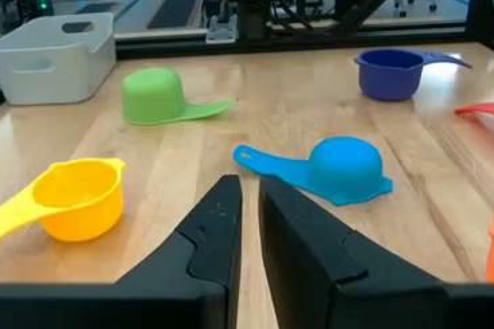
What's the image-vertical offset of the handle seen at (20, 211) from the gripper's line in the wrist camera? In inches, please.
4.4 inches down
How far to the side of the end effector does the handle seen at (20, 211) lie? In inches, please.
5.9 inches left
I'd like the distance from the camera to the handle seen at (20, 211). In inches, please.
12.5 inches
